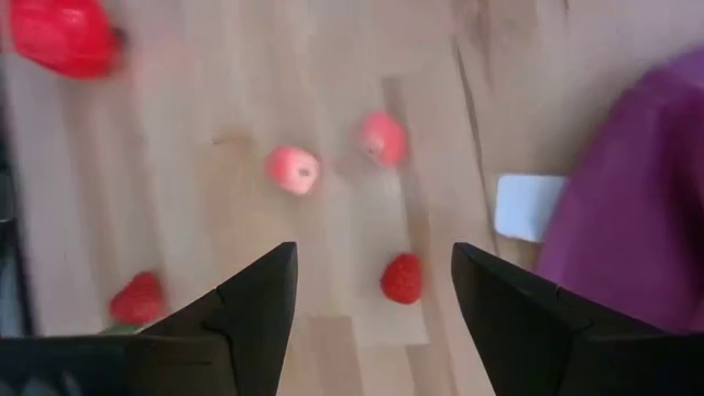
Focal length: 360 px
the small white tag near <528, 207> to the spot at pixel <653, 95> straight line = 6.9cm
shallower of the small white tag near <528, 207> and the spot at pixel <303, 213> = The small white tag near <528, 207>
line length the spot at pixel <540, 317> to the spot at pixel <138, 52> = 30.1cm
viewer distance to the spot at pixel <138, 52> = 25.9cm
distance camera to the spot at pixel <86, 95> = 27.4cm
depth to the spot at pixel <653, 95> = 14.6cm
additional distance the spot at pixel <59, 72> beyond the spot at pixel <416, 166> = 4.1cm
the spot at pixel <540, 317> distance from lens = 6.7cm
